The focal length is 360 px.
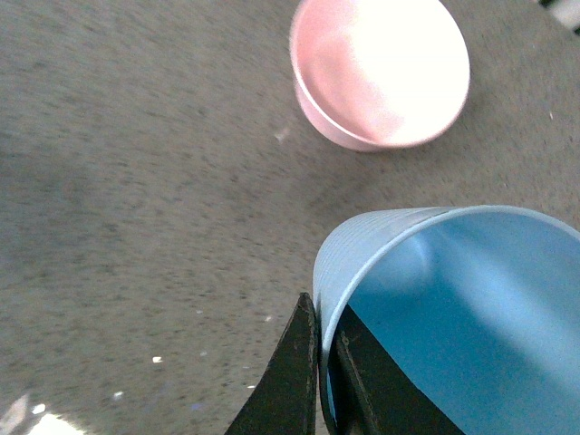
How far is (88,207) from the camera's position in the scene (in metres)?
0.223

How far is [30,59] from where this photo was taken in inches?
8.94

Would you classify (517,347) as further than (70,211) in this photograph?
No

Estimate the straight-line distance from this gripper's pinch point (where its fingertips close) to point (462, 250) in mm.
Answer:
74

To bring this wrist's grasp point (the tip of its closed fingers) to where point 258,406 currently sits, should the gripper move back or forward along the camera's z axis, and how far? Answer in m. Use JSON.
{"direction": "back", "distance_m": 0.039}

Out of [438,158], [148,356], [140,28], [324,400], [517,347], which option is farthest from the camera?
[438,158]

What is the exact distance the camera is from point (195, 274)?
0.230 metres

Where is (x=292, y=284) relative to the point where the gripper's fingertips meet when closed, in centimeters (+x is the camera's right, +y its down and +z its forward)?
(-0.7, 1.9, 14.0)

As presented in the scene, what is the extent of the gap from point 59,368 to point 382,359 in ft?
0.697

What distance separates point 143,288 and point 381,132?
0.633 feet

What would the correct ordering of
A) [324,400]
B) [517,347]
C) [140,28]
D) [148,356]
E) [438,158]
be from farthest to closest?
[438,158]
[140,28]
[148,356]
[517,347]
[324,400]

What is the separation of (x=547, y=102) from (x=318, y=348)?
1.089 feet

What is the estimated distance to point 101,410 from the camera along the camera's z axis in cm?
20.9

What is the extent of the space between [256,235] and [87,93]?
143 millimetres

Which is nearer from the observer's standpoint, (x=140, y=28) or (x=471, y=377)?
(x=471, y=377)

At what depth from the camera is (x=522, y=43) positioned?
12.05 inches

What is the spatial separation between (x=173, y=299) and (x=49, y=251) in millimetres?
79

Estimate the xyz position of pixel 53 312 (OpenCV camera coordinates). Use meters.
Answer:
(-0.140, 0.053, 0.211)

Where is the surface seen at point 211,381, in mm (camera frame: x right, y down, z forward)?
(-49, 99, 223)

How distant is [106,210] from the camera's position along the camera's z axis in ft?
0.736

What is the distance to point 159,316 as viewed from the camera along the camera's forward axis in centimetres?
22.2

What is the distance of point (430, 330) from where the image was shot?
0.497 ft

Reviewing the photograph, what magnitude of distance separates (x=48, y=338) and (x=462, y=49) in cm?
31.7

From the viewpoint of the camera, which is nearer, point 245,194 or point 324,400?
point 324,400

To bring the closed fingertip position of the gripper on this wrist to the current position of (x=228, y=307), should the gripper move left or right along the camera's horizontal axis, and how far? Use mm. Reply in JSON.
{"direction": "left", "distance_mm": 47}

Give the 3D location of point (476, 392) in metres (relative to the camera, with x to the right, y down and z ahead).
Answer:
(0.065, 0.060, 0.125)

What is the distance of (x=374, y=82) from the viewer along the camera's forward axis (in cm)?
27.1
